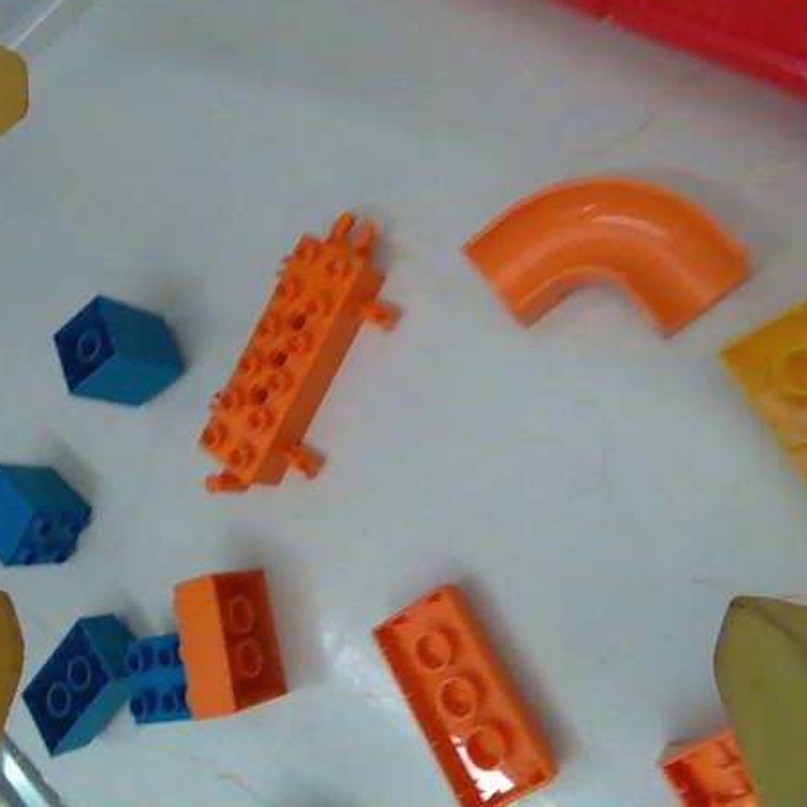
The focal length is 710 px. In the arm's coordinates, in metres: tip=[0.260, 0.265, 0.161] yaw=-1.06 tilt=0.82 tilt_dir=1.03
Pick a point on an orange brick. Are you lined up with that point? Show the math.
Orange brick: pixel (495, 757)
Where the gripper would land if it went straight down: (586, 577)
Gap right in the image ≈ -0.029 m
Gap up in the image ≈ -0.054 m
Image right, in the arm's axes = (cos(yaw), sin(yaw)) = (cos(-1.06), sin(-1.06)) = (0.489, -0.872)
Image up, in the arm's axes = (-sin(yaw), cos(yaw)) = (0.872, 0.489)
Move = gap right × image right + gap up × image up = -0.029 × (0.489, -0.872) + (-0.054) × (0.872, 0.489) = (-0.061, -0.001) m
New position = tip + move = (0.260, 0.265) + (-0.061, -0.001) = (0.199, 0.264) m
Distance to move = √((-0.061)² + (-0.001)²) = 0.061 m
Lined up (within 0.02 m)? 0.061 ≥ 0.02, so no
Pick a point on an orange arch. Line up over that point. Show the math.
Orange arch: pixel (623, 232)
Where the gripper would land if it went straight down: (586, 577)
Gap right in the image ≈ 0.021 m
Gap up in the image ≈ 0.106 m
Image right, in the arm's axes = (cos(yaw), sin(yaw)) = (cos(-1.06), sin(-1.06)) = (0.489, -0.872)
Image up, in the arm's axes = (-sin(yaw), cos(yaw)) = (0.872, 0.489)
Move = gap right × image right + gap up × image up = 0.021 × (0.489, -0.872) + 0.106 × (0.872, 0.489) = (0.103, 0.034) m
New position = tip + move = (0.260, 0.265) + (0.103, 0.034) = (0.363, 0.299) m
Distance to move = √(0.103² + 0.034²) = 0.108 m
Already lined up (within 0.02 m)? 0.108 ≥ 0.02, so no
